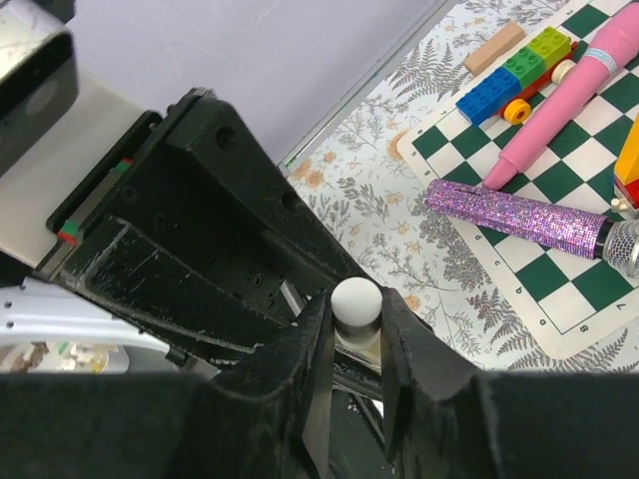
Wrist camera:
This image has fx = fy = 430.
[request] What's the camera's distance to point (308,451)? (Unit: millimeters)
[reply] 65
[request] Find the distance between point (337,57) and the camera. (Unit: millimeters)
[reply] 684
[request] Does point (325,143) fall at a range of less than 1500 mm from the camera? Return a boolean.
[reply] True
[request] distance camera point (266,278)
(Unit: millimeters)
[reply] 192
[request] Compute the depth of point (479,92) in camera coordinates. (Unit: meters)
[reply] 0.463
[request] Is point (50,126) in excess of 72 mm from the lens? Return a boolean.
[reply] True
